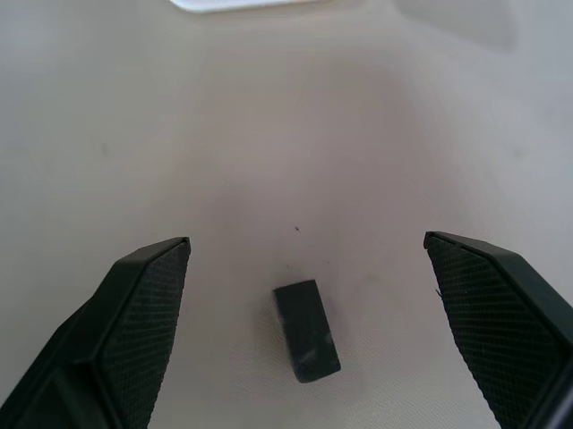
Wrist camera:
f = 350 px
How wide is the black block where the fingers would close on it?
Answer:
About 15 millimetres.
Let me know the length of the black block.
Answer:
About 30 millimetres.
